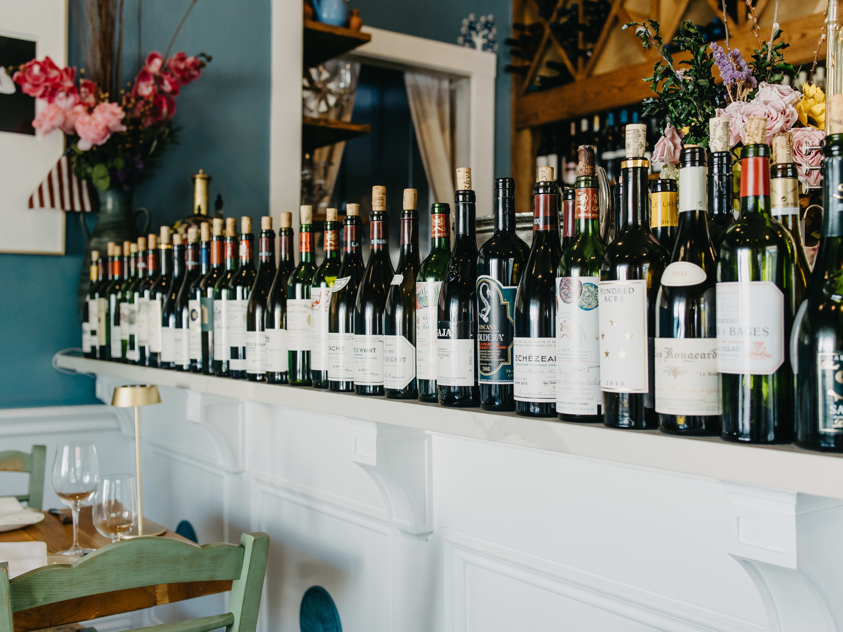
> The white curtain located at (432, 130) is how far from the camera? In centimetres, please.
403.9 cm
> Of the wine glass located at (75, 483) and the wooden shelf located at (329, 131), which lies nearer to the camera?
the wine glass
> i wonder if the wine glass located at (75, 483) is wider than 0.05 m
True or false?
true
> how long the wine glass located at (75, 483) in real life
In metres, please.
0.221 m
